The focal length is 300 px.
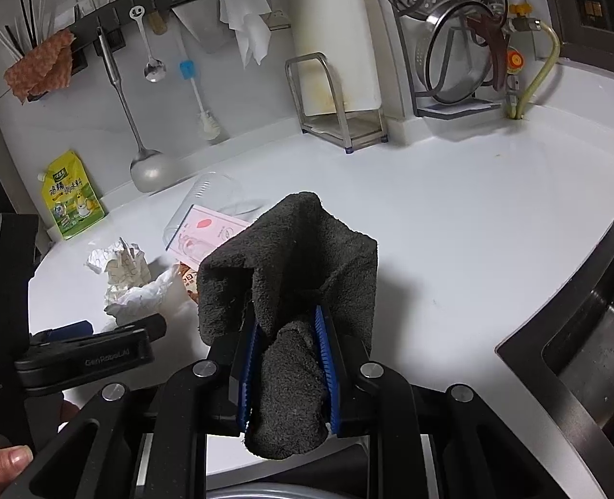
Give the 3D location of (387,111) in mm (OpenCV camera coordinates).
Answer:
(133, -222, 434)

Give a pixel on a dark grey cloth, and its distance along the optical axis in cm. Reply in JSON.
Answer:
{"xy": [290, 254], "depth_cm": 14.1}

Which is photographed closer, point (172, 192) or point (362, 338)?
point (362, 338)

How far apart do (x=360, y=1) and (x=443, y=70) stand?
0.475 feet

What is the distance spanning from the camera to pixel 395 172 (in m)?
0.365

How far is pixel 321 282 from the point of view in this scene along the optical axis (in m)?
0.146

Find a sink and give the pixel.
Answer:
[613,341]

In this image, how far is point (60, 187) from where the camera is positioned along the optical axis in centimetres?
47.8

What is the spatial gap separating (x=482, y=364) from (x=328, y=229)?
0.404ft

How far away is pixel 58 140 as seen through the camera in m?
0.443

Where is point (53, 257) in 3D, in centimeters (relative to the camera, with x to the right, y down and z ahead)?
(-53.0, 2.0, 45.6)

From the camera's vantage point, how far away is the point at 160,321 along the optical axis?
204 mm

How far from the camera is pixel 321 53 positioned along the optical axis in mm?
380

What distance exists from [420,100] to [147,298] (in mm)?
458

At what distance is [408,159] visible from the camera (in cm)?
39.1

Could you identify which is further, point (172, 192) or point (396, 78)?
point (172, 192)

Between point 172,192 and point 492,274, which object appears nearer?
point 492,274

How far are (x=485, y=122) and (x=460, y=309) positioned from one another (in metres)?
0.447

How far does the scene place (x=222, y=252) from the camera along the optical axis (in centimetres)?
12.6
